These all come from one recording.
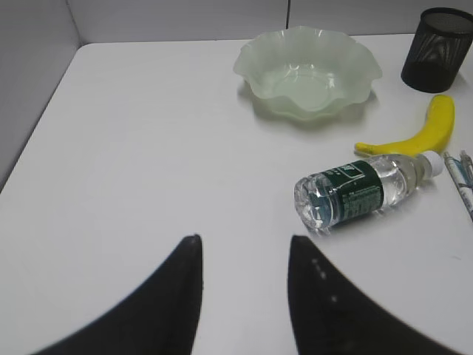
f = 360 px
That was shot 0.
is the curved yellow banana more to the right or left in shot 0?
Right.

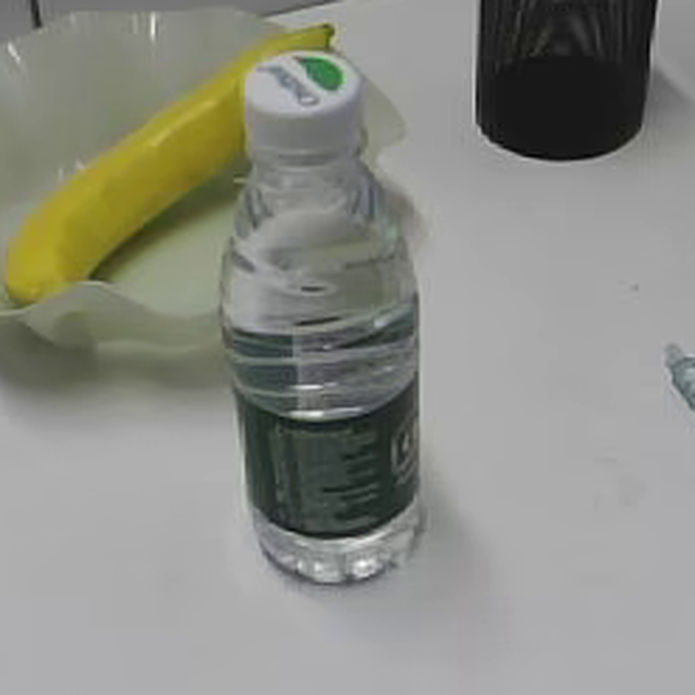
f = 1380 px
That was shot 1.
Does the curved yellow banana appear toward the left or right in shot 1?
Left.

